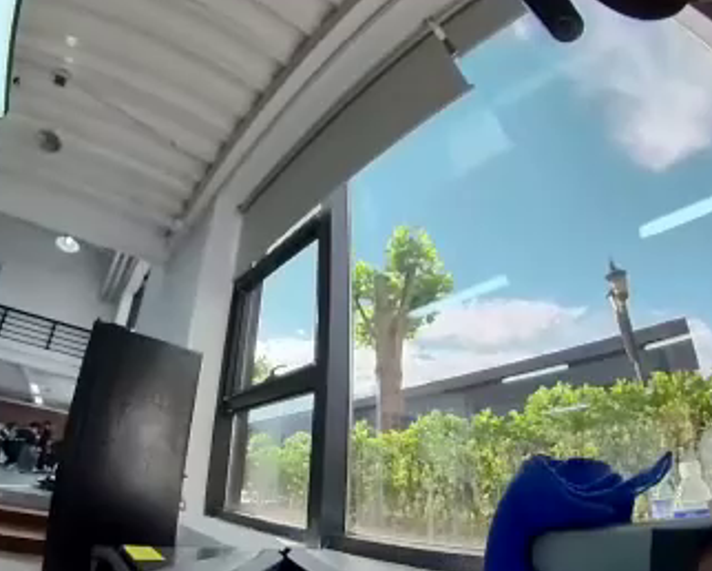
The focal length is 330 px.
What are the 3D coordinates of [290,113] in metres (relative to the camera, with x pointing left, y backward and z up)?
(0.367, -2.087, 1.093)

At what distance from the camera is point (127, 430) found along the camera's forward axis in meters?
0.808

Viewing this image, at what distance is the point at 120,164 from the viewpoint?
245.7 cm

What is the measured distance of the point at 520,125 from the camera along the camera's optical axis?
4.798ft

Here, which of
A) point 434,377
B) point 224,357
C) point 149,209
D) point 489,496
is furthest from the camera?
point 149,209

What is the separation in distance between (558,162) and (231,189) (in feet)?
6.993

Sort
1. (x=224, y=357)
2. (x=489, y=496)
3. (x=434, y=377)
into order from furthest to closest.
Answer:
(x=224, y=357)
(x=434, y=377)
(x=489, y=496)

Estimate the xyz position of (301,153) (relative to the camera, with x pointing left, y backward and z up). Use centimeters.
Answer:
(32.8, -221.9, 87.3)

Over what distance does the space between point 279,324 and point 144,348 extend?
95.9 cm

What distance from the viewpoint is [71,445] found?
0.661 meters

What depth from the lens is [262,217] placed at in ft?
7.580

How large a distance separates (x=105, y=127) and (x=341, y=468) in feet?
9.475

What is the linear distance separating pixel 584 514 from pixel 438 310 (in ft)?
3.977

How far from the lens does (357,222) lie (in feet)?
6.034

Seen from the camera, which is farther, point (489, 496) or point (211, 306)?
point (211, 306)

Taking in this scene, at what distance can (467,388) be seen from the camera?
1073mm

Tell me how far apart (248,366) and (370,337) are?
36.59 inches

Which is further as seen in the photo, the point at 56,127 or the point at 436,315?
the point at 56,127

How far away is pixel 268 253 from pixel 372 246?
2.352ft

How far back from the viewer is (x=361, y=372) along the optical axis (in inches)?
52.03

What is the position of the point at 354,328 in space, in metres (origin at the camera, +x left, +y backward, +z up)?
(0.002, -1.462, -0.184)

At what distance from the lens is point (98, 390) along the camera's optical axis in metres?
0.793

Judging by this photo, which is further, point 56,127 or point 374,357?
point 56,127
